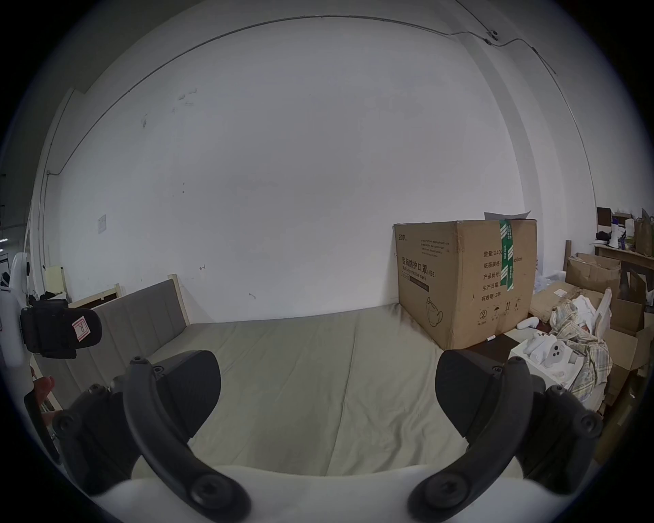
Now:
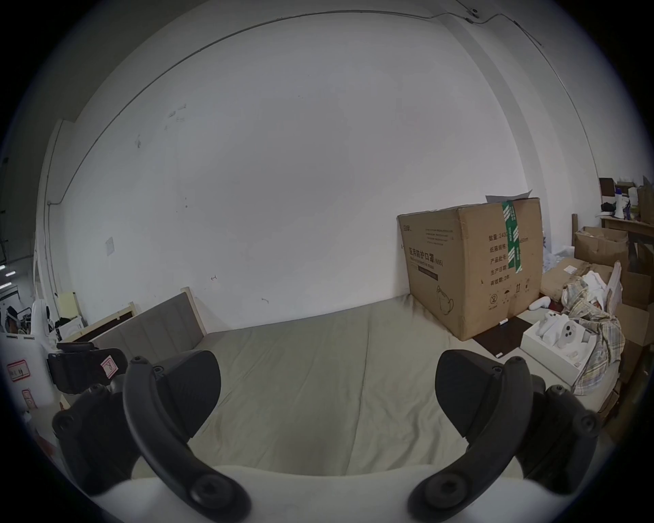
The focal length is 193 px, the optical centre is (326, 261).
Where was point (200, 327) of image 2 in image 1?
[184, 316]
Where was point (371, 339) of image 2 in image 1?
[357, 345]
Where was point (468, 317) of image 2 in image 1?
[457, 330]
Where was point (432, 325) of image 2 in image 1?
[419, 336]
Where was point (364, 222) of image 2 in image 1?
[360, 227]
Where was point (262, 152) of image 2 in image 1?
[266, 146]
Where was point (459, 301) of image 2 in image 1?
[448, 314]
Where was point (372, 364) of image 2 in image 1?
[357, 370]
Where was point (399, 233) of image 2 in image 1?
[393, 241]
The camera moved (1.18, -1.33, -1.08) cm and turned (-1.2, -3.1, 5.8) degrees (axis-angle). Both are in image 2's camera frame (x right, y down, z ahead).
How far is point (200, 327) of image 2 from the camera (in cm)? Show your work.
In image 1: (184, 316)
Lens distortion: too large to triangulate
Estimated depth ≈ 120.3 cm
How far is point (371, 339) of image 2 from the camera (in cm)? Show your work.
In image 1: (357, 345)
Lens distortion: small
With the camera's turn undone = (357, 345) rotated by (1.2, 3.1, -5.8) degrees = (376, 337)
Disparity in x = 376 − 371 = 5 px, too small to triangulate
Estimated depth ≈ 79.8 cm
